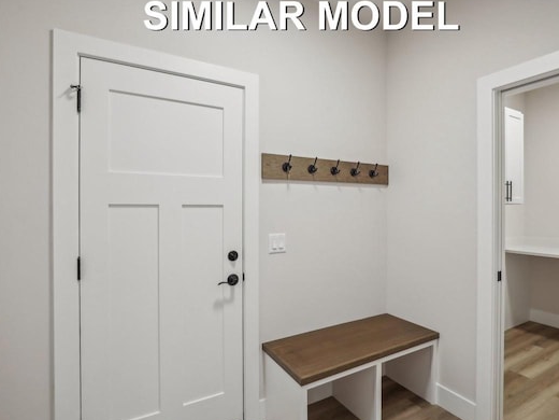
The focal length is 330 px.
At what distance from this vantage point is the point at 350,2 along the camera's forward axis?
2.18m

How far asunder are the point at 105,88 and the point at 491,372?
249 cm

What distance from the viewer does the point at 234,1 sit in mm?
1926

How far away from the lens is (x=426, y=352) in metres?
2.13

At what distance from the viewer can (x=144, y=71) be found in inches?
66.7

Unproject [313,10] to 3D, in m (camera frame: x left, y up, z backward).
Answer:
(-0.23, 1.32, -2.19)

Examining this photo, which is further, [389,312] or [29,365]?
[389,312]

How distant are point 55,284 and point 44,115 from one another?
75 cm

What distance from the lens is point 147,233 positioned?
170 centimetres

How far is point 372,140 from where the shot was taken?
2425mm

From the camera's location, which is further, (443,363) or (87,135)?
(443,363)

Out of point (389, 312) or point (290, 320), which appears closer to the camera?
point (290, 320)

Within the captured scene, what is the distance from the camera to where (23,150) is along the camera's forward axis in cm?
149

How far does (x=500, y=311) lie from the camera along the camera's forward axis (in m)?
1.79

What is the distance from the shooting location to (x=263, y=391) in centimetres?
199

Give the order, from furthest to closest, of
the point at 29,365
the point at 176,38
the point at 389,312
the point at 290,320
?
the point at 389,312
the point at 290,320
the point at 176,38
the point at 29,365

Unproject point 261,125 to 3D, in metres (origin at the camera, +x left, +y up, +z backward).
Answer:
(0.10, 0.51, -1.99)

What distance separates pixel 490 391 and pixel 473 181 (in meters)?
1.19

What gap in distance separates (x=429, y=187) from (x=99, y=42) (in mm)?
2024

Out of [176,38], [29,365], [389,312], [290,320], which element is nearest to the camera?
[29,365]

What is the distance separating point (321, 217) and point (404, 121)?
942mm

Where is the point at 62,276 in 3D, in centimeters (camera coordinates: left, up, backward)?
(97, -30, -154)

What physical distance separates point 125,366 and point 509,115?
364 cm
